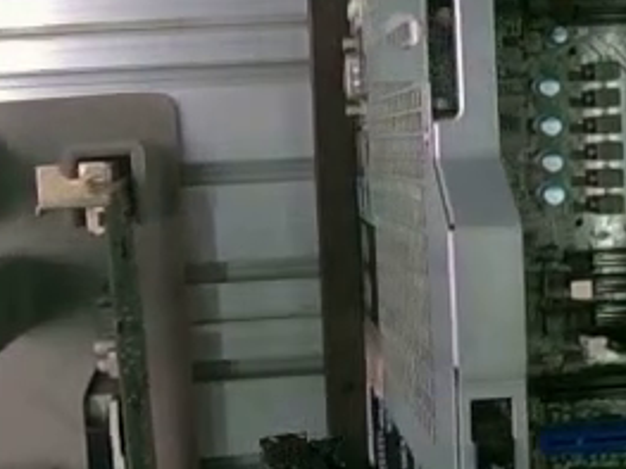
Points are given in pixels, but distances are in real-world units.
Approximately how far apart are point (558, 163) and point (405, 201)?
11.6 cm

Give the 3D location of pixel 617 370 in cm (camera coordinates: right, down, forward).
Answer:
(11.9, 5.3, 37.5)

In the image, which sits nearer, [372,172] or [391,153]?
[391,153]

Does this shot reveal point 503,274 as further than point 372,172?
No

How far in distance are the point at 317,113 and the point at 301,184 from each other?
34mm

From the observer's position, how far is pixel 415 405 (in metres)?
0.273

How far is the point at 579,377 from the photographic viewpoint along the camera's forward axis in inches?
14.74

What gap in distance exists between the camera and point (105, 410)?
30.1 centimetres

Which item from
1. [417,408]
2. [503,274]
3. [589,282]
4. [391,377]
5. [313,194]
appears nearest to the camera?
[503,274]

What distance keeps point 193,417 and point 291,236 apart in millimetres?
83

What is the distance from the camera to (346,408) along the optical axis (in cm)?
37.1

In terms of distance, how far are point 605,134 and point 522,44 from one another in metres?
0.048

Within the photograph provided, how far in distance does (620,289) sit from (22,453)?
24.5cm

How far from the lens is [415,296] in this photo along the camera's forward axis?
263 millimetres

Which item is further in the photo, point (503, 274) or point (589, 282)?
point (589, 282)

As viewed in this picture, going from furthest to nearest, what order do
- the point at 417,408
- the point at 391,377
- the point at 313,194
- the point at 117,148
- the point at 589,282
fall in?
the point at 313,194, the point at 589,282, the point at 117,148, the point at 391,377, the point at 417,408

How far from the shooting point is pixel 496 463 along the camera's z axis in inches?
8.63

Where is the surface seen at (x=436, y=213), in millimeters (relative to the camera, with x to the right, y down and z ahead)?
(29, -5, 225)

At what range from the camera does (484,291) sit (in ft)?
0.706

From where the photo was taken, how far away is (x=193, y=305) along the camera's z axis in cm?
38.1

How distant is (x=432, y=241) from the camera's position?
0.233 meters

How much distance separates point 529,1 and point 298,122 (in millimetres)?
101

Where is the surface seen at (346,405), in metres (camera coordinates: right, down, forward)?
(0.013, 0.066, 0.371)
